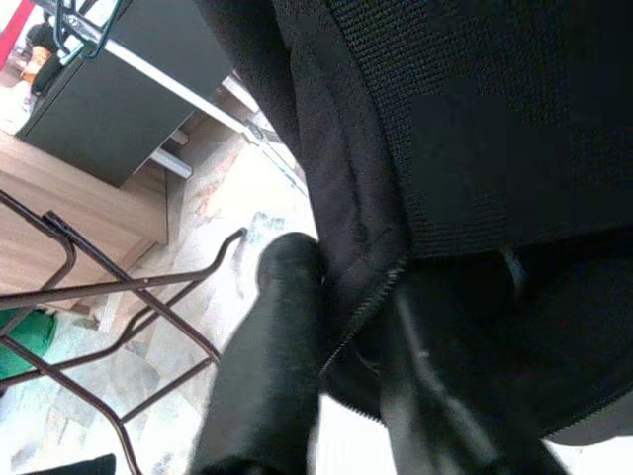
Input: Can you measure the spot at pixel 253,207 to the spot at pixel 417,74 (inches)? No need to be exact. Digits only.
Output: 39
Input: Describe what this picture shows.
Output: A black zippered garment hangs close to the camera between two dark gripper fingers, with a brown metal frame, a wood-look panel and a pale patterned floor behind it.
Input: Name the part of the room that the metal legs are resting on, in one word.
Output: Floor
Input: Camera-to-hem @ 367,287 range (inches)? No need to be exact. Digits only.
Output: 3
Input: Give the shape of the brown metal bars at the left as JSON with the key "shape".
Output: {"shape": "thin rods with curved bends"}
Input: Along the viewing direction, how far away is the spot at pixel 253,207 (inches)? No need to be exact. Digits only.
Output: 41
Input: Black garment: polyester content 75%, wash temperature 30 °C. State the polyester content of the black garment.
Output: 75% polyester
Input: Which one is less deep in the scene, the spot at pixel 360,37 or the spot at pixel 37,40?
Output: spot at pixel 360,37
